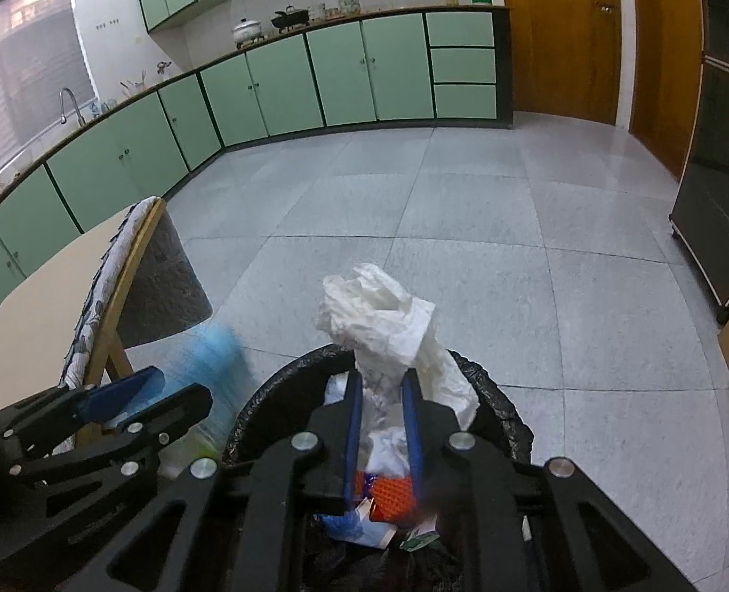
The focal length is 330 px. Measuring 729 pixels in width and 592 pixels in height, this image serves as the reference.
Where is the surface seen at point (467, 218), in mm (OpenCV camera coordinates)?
(346, -262, 1045)

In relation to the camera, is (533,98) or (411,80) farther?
(533,98)

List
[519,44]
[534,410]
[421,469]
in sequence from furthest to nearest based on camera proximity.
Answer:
1. [519,44]
2. [534,410]
3. [421,469]

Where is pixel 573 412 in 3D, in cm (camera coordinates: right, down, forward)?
(42.0, 23.6, 53.4)

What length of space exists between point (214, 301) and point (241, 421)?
2.454 ft

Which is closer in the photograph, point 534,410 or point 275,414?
point 275,414

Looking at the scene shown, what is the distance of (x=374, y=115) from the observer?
1806 mm

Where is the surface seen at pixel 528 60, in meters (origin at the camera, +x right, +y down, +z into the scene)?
(1.088, -1.617, 1.584)

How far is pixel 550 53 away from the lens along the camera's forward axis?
1.482 metres

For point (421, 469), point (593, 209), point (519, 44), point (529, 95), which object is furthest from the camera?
point (529, 95)

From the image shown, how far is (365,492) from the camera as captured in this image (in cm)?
44.7

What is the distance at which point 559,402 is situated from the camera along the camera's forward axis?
1.830 feet

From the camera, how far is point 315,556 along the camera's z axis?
0.308 metres

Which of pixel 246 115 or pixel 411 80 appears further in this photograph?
pixel 246 115

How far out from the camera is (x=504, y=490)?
0.175 ft

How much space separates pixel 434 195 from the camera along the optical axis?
1.180m

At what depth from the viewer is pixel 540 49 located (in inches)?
58.54

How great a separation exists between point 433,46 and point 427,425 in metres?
1.942

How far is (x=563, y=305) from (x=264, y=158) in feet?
6.169

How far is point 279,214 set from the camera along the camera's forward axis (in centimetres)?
131.1

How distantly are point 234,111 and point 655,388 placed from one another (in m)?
2.702

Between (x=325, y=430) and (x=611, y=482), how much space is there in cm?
65.0

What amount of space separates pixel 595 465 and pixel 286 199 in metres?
1.451
